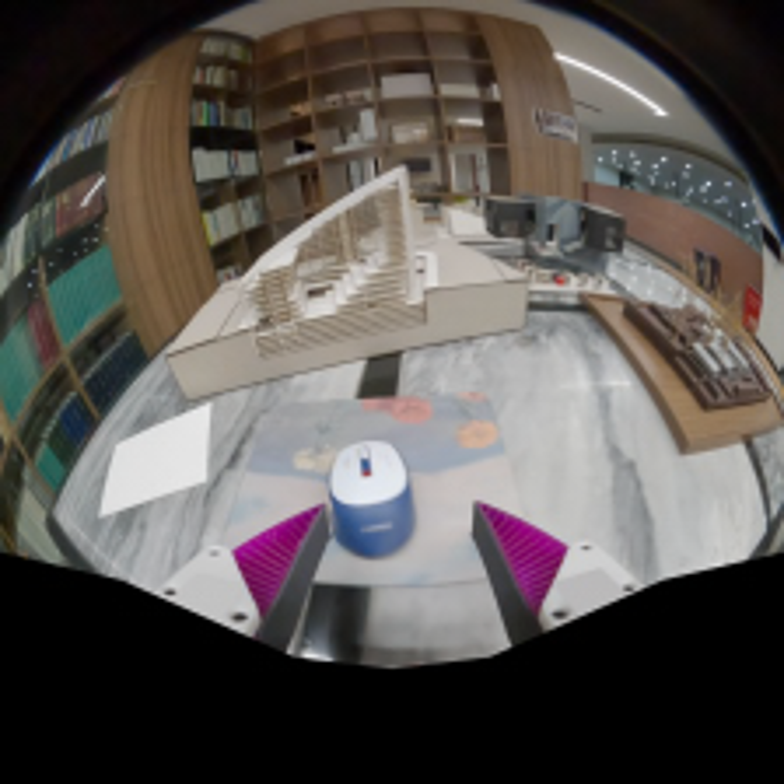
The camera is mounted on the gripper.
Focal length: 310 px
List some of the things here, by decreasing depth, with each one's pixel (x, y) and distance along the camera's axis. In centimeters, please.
white architectural model: [355, 271]; 41.3 cm
white paper sheet: [173, 456]; 30.4 cm
floral mouse pad: [449, 446]; 28.8 cm
blue and white mouse: [369, 481]; 21.9 cm

